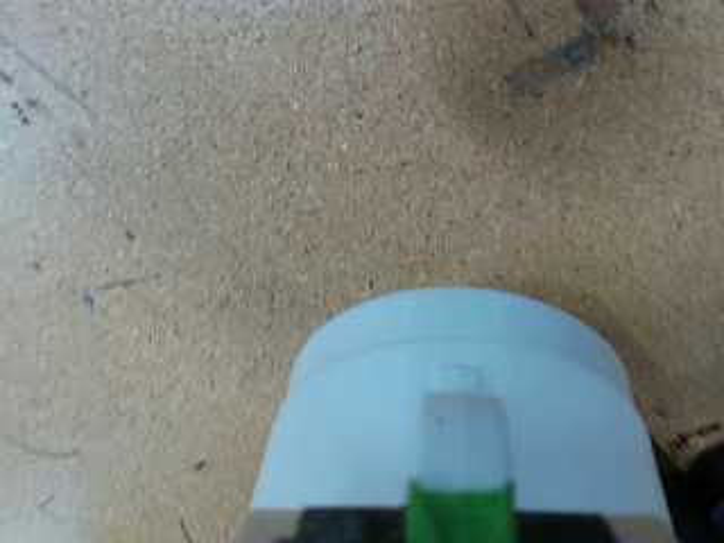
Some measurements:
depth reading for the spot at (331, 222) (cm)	29
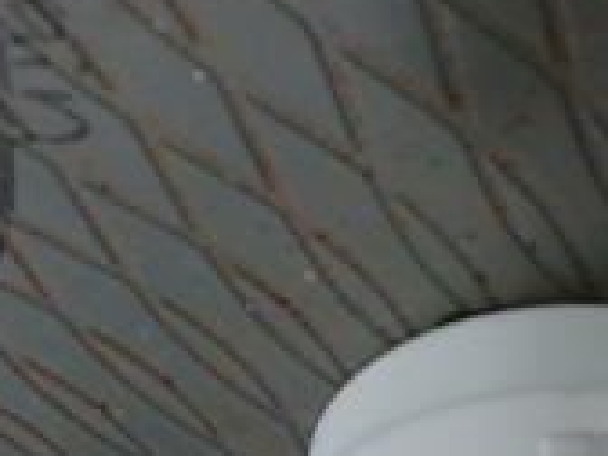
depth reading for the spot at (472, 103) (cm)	9
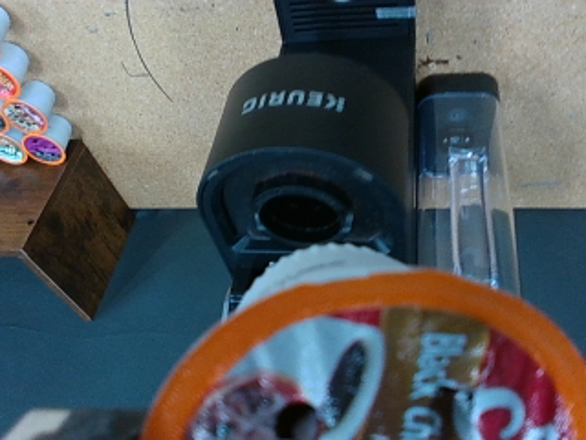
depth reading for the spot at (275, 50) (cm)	56
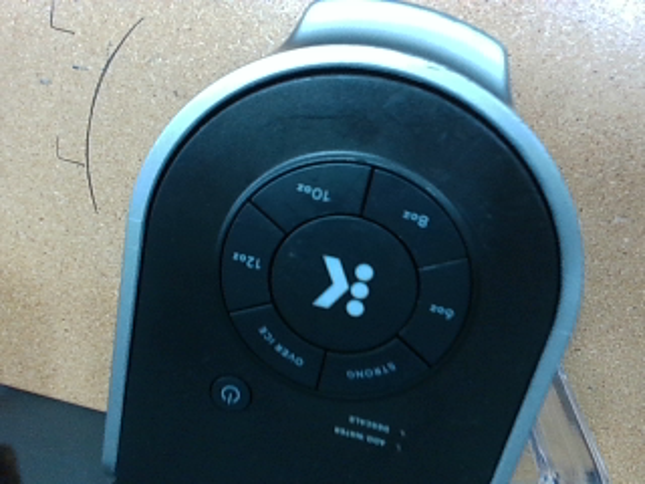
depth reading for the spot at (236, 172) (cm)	15
